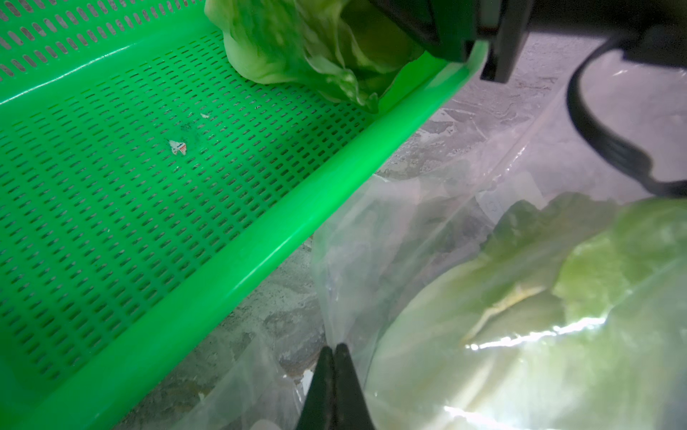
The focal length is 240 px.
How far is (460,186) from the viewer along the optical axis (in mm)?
219

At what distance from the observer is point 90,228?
15.7 centimetres

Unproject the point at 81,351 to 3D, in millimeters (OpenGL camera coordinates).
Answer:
(-145, -70, -136)

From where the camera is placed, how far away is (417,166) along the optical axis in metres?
0.218

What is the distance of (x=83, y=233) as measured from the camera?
6.11 inches

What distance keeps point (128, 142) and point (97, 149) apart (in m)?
0.019

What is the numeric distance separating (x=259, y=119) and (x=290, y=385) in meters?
0.186

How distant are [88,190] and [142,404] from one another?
0.134 m

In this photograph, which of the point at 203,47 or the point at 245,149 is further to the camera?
the point at 203,47

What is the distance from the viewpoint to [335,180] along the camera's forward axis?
0.091 meters

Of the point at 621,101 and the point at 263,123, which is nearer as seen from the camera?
the point at 263,123

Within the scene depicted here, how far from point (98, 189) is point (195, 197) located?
63 millimetres

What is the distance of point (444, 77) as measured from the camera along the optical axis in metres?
0.123

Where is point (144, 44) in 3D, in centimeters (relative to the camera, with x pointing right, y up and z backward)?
(-16.2, 13.7, -20.1)

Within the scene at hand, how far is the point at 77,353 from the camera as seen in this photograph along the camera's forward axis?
13.5cm

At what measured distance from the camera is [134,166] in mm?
173

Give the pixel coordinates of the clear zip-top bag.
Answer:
[427, 230]

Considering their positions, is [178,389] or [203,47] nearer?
[178,389]
